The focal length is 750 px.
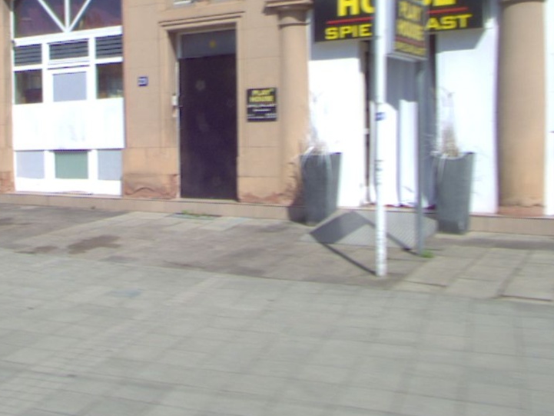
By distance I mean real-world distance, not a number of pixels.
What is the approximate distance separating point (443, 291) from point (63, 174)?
7.82m

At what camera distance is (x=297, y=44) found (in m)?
10.4

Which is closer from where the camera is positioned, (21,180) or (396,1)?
(396,1)

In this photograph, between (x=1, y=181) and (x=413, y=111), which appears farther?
(x=1, y=181)

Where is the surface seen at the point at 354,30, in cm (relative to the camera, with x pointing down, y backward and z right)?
(-170, -768, 75)

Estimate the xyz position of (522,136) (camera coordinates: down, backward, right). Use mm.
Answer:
(-818, -9450, 2807)

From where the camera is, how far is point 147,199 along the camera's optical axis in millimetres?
11589

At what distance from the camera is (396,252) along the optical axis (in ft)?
27.7

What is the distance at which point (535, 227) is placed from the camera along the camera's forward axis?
9222 mm

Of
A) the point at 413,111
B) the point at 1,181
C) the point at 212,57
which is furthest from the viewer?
the point at 1,181

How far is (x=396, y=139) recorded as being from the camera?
9454 mm

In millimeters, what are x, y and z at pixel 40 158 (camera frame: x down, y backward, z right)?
(-835, -12978, -4206)

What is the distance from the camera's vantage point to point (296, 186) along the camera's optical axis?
10467 millimetres

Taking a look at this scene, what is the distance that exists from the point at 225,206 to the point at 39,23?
5.09m

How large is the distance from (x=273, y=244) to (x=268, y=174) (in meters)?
1.40

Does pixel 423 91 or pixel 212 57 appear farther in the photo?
pixel 212 57

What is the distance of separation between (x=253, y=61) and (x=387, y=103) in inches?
74.4

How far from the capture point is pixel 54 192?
506 inches

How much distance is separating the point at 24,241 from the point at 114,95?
133 inches

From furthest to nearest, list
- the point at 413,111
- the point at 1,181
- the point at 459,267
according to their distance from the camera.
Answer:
the point at 1,181, the point at 413,111, the point at 459,267

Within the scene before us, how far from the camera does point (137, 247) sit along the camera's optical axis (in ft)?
29.0

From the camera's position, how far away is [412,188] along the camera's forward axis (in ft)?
30.7

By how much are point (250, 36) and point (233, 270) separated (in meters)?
4.21
